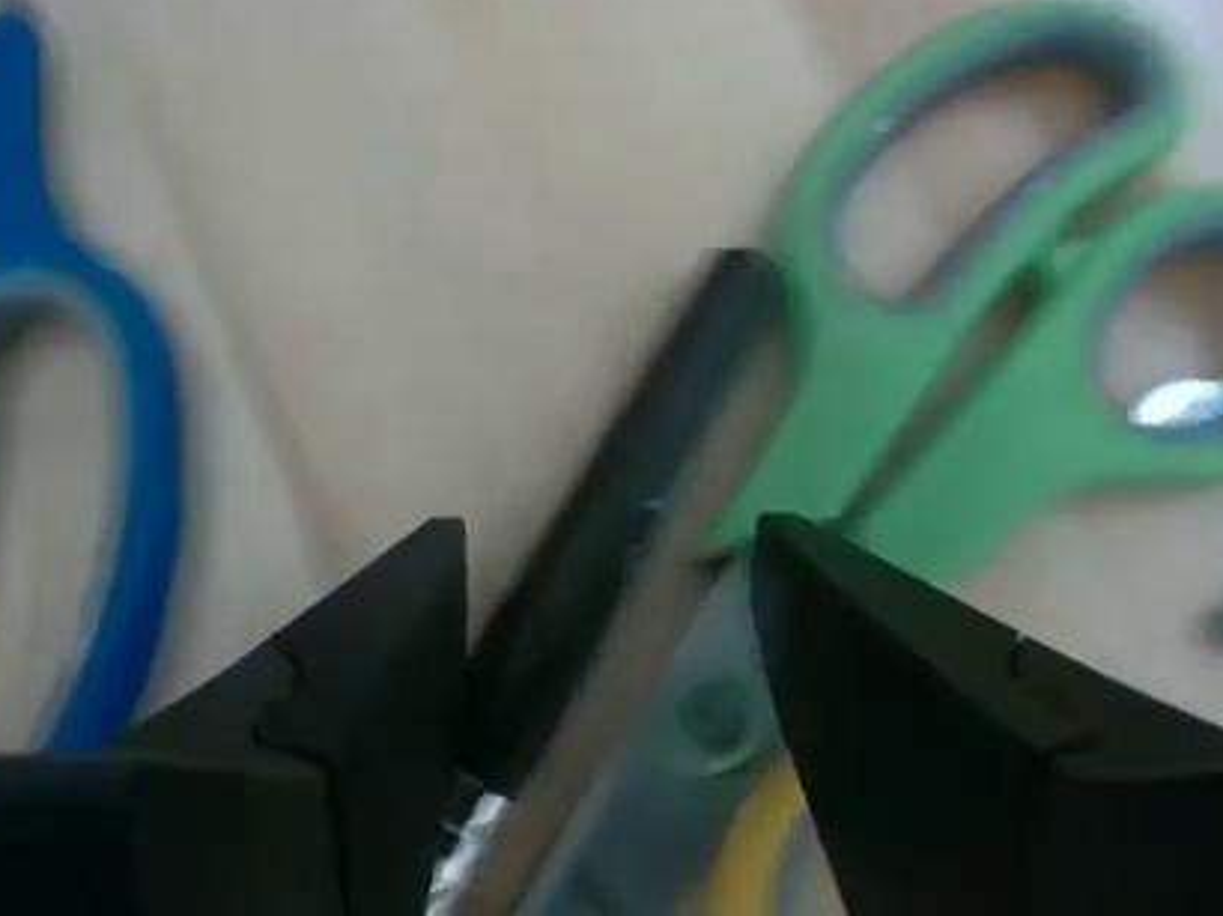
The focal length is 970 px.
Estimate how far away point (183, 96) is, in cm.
13.0
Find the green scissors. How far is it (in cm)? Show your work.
Location: (1030, 443)
Edge pixels: (916, 50), (1064, 497)
Span in the image = √((1064 - 916)² + (497 - 50)²) = 471 px
Physical span ≈ 6.6 cm
Distance = focal length · physical span / span in the image = 970 · 6.6 / 471 = 13.6 cm
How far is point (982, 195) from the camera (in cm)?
14.0
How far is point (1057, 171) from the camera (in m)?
0.136
